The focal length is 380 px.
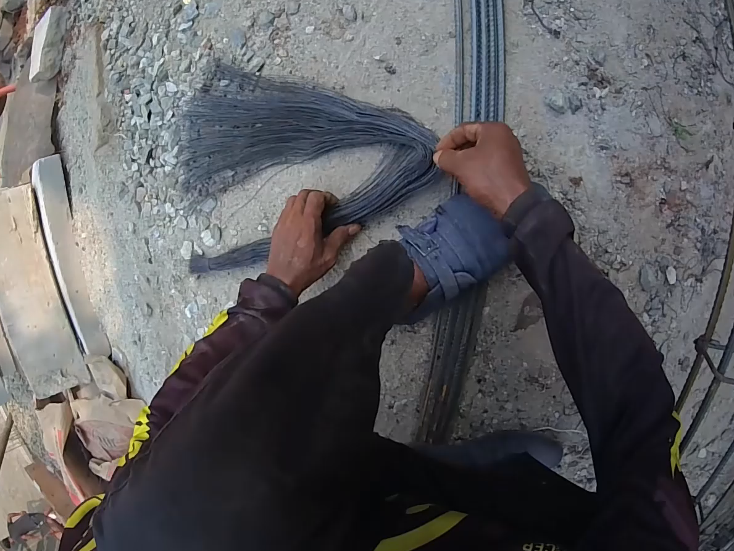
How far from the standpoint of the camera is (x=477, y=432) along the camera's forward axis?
1.961 feet

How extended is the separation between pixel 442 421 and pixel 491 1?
0.61m

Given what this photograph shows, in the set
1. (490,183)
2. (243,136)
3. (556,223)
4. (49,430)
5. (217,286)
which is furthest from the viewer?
(49,430)

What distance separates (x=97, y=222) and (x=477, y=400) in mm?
884

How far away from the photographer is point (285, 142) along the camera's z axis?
19.89 inches

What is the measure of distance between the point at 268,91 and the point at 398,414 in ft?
1.86

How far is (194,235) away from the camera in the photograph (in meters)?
0.64

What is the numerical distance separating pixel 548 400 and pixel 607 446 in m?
0.32

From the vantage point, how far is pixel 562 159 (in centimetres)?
42.2

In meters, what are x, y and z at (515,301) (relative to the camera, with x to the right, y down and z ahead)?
(0.211, 0.037, 0.511)

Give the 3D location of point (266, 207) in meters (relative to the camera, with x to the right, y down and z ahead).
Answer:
(-0.153, -0.104, 0.562)

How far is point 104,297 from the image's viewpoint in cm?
78.9

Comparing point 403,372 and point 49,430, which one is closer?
point 403,372

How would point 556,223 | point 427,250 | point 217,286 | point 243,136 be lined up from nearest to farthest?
point 556,223, point 427,250, point 243,136, point 217,286

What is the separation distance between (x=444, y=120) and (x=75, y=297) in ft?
3.23

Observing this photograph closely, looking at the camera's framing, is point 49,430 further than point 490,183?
Yes

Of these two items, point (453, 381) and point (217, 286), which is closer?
point (453, 381)

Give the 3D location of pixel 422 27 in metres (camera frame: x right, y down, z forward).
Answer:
(0.079, -0.313, 0.407)

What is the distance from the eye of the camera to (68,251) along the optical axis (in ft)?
2.52

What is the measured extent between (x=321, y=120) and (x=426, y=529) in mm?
469

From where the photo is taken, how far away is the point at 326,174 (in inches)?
20.17

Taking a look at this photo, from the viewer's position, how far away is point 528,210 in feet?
1.02

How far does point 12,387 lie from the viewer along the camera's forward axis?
187.7 centimetres
